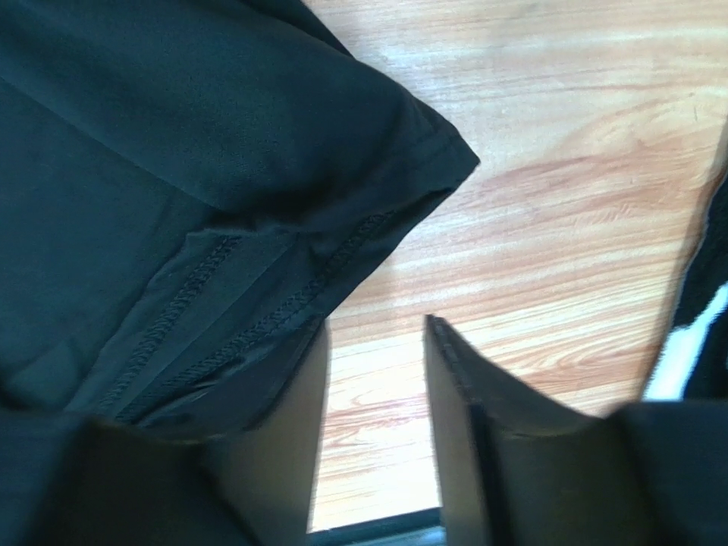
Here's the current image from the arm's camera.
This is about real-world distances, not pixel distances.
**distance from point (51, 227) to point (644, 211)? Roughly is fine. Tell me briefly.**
The distance separating point (51, 227) and point (644, 211) is roughly 22 cm.

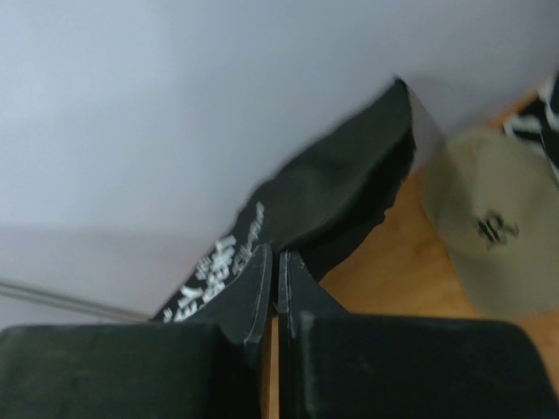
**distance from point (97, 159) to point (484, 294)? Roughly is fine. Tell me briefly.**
The distance separating point (97, 159) and point (484, 294) is roughly 61 cm.

